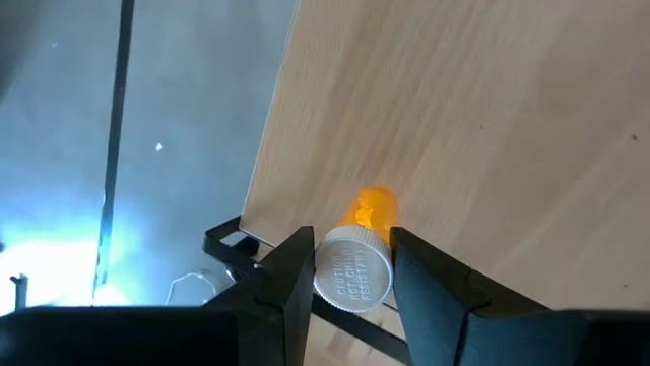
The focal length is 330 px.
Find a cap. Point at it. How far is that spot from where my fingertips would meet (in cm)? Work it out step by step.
Where the fingertips would meet: at (357, 243), depth ≈ 11.0 cm
Cap: at (352, 278), depth ≈ 10.3 cm
Ahead = object depth - fingertip depth = 10.3 - 11.0 = -0.7 cm
Right of the fingertips ≈ -0.2 cm
Down from the fingertips ≈ 1.0 cm
Distance = √(ahead² + right² + down²) = √((-0.7)² + (-0.2)² + 1.0²) = 1.2 cm
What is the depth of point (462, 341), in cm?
6.1
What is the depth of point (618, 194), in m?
0.131
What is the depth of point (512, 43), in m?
0.133
